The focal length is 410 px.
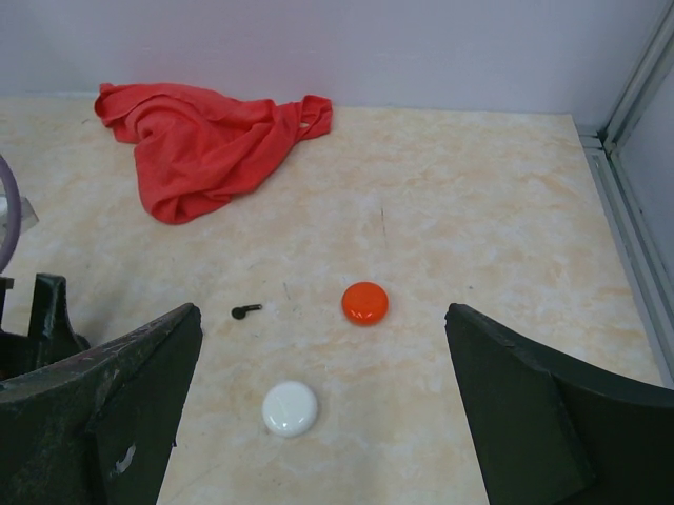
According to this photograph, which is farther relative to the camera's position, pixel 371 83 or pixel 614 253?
pixel 371 83

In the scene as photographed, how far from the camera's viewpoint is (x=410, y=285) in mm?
459

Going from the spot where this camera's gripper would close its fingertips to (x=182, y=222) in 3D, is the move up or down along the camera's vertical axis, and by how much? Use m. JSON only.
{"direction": "up", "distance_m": 0.064}

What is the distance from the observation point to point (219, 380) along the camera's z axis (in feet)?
1.32

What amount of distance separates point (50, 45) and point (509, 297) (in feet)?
2.69

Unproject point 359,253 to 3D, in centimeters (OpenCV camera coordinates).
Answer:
(2.7, -0.3, 49.2)

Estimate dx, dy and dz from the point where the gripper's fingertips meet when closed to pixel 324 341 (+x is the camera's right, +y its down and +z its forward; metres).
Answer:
(-0.009, 0.067, 0.274)

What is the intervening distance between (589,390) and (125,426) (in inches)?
3.79

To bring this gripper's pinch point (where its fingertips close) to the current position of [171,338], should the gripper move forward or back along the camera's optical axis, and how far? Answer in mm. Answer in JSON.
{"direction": "back", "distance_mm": 27}

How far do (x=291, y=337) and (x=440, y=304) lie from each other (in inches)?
6.39

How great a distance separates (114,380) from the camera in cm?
8.9

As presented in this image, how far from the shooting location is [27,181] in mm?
611

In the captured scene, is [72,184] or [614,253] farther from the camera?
[72,184]

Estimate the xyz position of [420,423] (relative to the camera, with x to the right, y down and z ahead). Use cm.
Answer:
(7.5, 15.0, 36.7)

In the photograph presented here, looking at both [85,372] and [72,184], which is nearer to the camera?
[85,372]

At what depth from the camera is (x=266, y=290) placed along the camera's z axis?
18.34 inches

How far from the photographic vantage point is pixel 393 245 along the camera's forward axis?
0.50 meters

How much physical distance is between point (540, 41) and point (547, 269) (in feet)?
1.08

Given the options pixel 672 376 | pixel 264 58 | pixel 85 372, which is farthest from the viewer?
pixel 264 58

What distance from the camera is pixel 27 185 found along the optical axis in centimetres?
60.6

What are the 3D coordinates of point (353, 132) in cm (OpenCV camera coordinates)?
(2.5, -19.2, 63.9)

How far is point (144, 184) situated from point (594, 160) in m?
0.64

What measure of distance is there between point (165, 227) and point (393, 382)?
34.9 centimetres

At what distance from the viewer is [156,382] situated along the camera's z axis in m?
0.11

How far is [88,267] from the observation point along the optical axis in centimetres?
50.2

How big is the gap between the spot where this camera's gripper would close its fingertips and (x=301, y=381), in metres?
0.27

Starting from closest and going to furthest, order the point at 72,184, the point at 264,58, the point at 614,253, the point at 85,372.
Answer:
1. the point at 85,372
2. the point at 614,253
3. the point at 72,184
4. the point at 264,58
